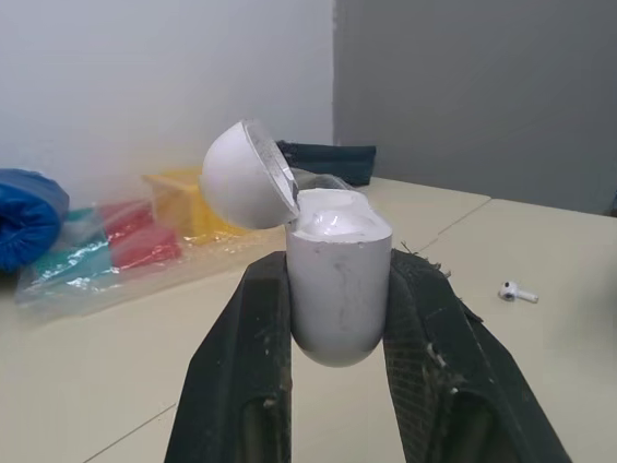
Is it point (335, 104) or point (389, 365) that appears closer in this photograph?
point (389, 365)

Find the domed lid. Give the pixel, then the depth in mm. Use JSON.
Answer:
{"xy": [238, 174], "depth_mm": 78}

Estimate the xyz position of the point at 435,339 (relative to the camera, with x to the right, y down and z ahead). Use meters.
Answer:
(0.019, 0.016, 0.065)

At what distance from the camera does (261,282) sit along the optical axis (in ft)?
0.259

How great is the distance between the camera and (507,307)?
363 mm

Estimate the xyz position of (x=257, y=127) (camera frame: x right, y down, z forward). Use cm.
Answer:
(-1.0, -2.1, 8.4)

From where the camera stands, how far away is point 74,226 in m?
0.469

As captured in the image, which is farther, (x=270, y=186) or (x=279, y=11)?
(x=279, y=11)

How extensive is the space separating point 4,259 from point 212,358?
1.438 ft

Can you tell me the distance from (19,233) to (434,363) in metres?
0.457

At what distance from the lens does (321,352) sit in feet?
0.268

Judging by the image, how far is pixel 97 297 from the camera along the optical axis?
39.4cm

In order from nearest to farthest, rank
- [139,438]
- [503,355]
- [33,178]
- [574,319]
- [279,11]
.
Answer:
[503,355], [139,438], [574,319], [33,178], [279,11]

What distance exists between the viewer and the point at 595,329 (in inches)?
13.08

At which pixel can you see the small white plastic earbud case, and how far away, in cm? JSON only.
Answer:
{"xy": [336, 294], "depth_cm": 7.8}

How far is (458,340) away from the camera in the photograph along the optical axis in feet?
0.212

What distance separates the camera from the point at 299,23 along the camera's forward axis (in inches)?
32.63

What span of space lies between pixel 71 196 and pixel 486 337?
611mm

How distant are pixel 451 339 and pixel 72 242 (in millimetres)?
459
